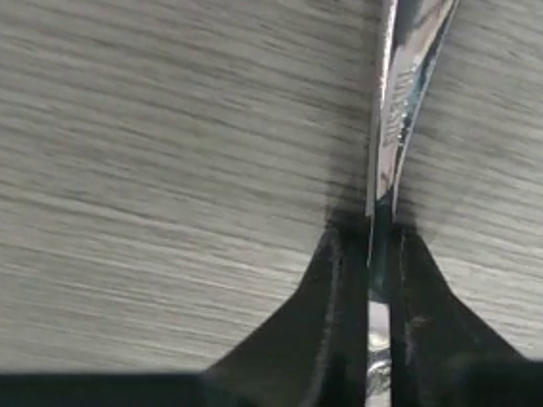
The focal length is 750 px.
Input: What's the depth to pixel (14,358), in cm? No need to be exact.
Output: 20 cm
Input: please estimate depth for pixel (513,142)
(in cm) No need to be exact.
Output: 13 cm
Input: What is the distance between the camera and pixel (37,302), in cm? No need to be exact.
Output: 18 cm
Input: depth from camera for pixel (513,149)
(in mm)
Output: 126 mm
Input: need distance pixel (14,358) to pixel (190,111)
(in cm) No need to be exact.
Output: 10 cm
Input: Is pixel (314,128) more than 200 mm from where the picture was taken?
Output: No
